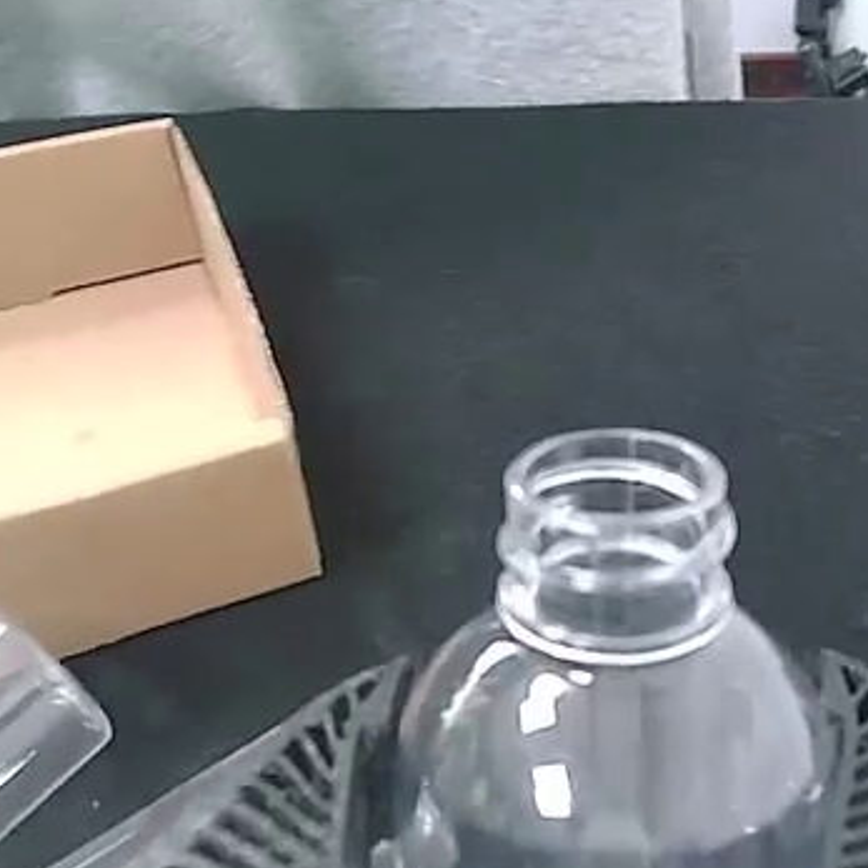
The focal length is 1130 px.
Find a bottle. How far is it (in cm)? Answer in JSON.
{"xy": [611, 769], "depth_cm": 10.3}
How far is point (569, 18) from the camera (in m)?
0.42
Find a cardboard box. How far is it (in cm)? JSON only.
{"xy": [38, 418], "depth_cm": 32.0}
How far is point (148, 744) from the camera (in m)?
0.26
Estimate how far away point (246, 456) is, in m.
0.25
